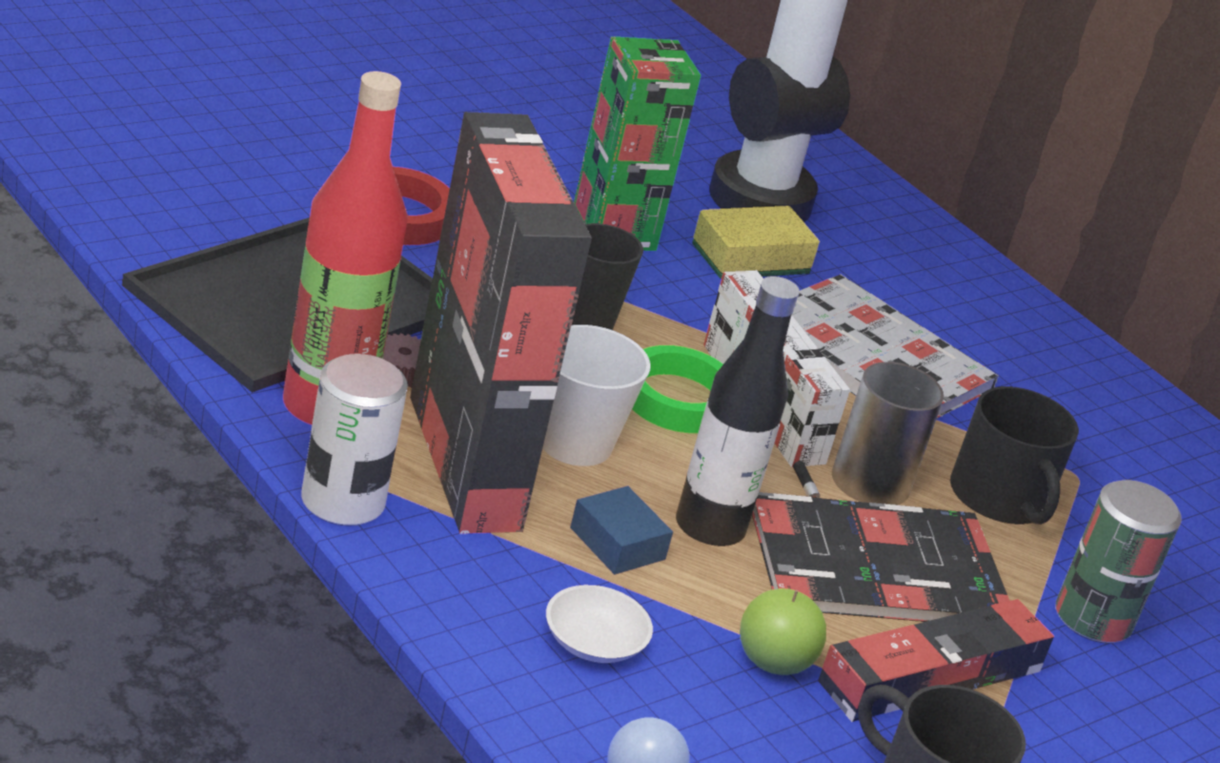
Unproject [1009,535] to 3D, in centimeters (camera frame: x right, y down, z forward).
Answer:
(34.1, 13.1, 188.0)

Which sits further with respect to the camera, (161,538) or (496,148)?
(161,538)

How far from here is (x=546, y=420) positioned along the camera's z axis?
168.4 cm

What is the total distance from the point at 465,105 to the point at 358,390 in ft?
2.432

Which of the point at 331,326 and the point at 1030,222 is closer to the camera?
the point at 331,326

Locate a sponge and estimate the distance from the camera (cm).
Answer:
(755,241), 212.9 cm

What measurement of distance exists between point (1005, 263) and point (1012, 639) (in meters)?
0.672

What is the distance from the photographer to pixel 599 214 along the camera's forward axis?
82.99 inches

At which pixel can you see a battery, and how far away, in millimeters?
(805, 480), 1868 millimeters

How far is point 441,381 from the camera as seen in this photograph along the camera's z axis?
177.3cm

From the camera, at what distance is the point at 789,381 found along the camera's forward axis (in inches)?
74.36

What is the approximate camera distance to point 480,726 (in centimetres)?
155.5

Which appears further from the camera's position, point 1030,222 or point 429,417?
point 1030,222

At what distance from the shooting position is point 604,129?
2092 mm

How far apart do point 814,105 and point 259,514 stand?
111.3 cm

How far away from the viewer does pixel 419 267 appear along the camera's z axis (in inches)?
80.32

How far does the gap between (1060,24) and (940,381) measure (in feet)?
1.333

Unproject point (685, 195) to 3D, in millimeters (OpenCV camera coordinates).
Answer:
(78, -190, 2260)

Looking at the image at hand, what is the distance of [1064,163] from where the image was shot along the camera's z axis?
2.205 meters
